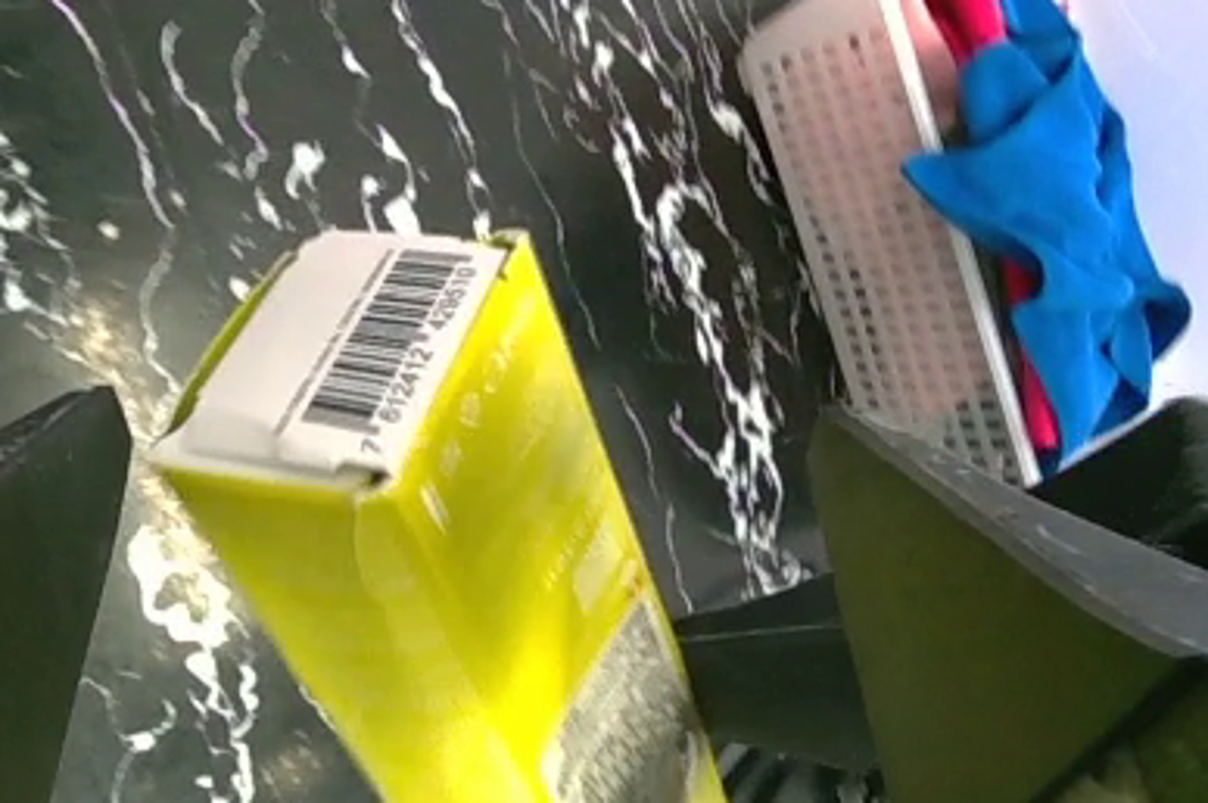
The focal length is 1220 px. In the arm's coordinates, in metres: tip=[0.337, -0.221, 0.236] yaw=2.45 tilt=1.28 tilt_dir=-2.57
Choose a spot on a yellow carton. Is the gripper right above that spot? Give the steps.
Yellow carton: at (384, 455)
Going straight down, the gripper lands at: (474, 430)
Error right in the picture: about -0.013 m
Error up in the picture: about -0.004 m
Picture right, in the arm's axes = (cos(yaw), sin(yaw)) = (cos(2.45), sin(2.45)) = (-0.770, 0.638)
Picture up, in the arm's axes = (-sin(yaw), cos(yaw)) = (-0.638, -0.770)
Move = error right * picture right + error up * picture up = -0.013 * (-0.770, 0.638) + (-0.004) * (-0.638, -0.770) = (0.013, -0.005) m
Goal = tip + move = (0.337, -0.221) + (0.013, -0.005) = (0.350, -0.226) m
Distance to move = sqrt(0.013^2 + (-0.005)^2) = 0.014 m
Lined up (within 0.02 m)? 0.014 < 0.02, so yes
